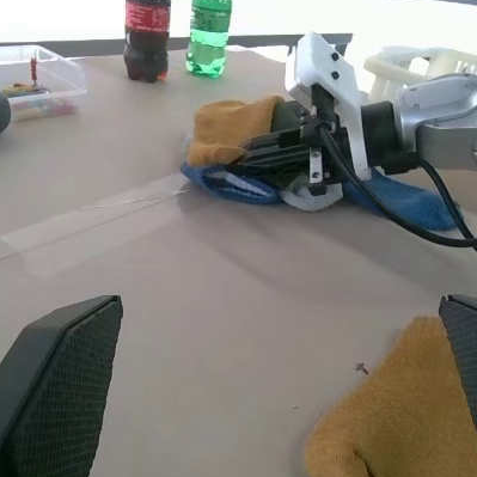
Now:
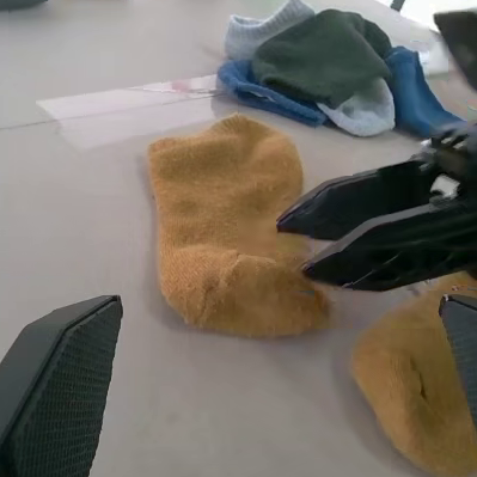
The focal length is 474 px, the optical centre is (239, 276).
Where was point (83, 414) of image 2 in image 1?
on the gripper
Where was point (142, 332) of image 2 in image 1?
[111, 460]
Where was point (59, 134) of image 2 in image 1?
[24, 267]
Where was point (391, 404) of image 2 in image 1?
out of view
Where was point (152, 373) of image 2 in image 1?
out of view
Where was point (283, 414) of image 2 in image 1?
out of view
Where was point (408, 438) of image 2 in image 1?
out of view
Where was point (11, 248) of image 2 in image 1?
out of view
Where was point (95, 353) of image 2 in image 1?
on the gripper
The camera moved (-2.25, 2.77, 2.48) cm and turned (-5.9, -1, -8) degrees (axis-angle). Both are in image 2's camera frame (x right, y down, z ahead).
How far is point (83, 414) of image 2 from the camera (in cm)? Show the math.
In image 1: it moves with the camera, so can't triangulate
Depth ~ 8.0 cm
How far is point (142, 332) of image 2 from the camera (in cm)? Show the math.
In image 1: (111, 460)
Lens distortion: small
Corrected for the turn = (111, 460) rotated by (5.9, 1, 8) degrees = (104, 387)
Parallax in y = 387 - 332 = 55 px
Pixels from centre = 387 - 276 = 111 px
Depth = (focal length * move down - pixels from centre * move ahead) / parallax = (474 * 2.77 - 111 * 2.48) / 55 = (1312.98 - 275.28) / 55 = 1037.7 / 55 = 18.9 cm
